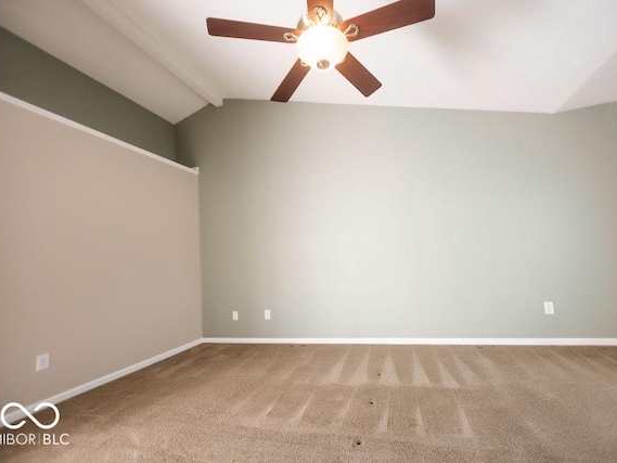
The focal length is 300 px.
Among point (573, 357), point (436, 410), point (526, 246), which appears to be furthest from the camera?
point (526, 246)

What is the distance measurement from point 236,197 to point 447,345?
2.91m

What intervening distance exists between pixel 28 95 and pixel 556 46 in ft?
13.8

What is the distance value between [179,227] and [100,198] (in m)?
0.98

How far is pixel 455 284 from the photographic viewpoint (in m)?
3.14

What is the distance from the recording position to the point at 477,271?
3.10 m

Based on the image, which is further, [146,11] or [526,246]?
[526,246]

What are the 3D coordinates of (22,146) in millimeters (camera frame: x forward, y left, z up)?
(2058, 1916, 567)

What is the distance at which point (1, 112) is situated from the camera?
195cm

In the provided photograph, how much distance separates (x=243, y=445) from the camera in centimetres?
148

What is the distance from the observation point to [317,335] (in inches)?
133

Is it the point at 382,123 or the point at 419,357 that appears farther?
the point at 382,123

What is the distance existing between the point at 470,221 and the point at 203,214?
315 cm

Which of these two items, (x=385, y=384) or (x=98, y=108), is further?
(x=98, y=108)

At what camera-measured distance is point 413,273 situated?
127 inches

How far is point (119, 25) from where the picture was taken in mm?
2481

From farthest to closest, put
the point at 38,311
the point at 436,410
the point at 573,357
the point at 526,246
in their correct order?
the point at 526,246 > the point at 573,357 > the point at 38,311 > the point at 436,410

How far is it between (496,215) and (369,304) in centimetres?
165

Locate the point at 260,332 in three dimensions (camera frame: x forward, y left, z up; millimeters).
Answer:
(3521, 555, -1185)

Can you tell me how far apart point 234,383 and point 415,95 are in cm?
322

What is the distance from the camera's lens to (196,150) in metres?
3.97

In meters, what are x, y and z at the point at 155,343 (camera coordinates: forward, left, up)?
(3.04, 1.53, -1.12)

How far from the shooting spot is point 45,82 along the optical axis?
2.70m
